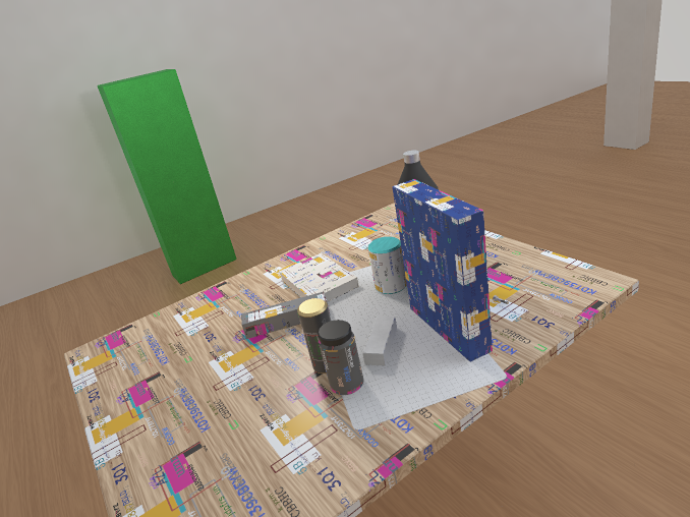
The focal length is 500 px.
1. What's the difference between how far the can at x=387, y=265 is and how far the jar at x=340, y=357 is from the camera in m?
0.254 m
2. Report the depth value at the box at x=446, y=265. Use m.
0.816 m
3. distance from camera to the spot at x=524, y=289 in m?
1.018 m
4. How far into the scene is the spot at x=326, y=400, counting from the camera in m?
0.847 m
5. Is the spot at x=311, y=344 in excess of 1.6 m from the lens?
No
